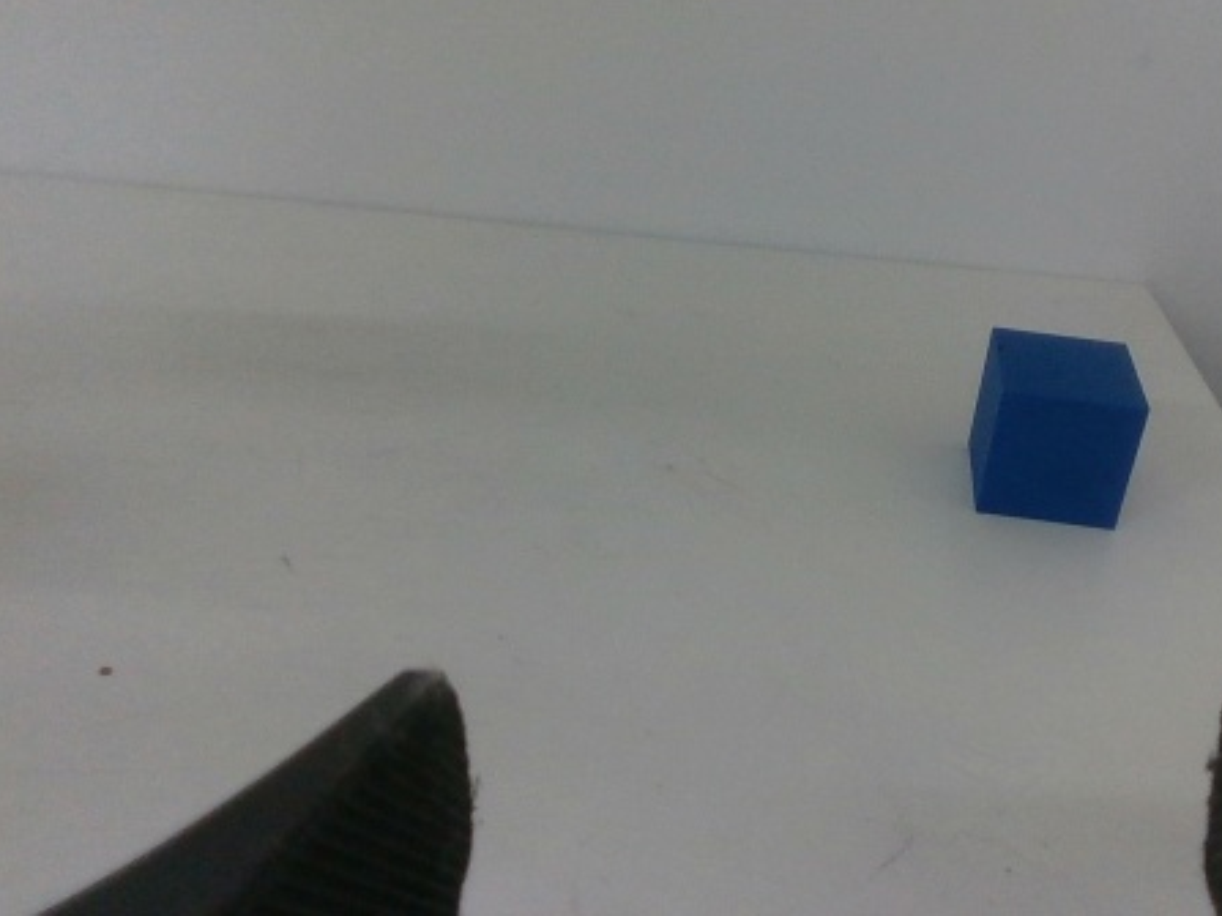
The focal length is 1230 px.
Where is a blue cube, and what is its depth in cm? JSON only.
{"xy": [1059, 427], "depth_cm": 43.2}
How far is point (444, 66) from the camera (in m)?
0.613
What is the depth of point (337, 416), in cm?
45.9
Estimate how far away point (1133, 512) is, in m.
0.469
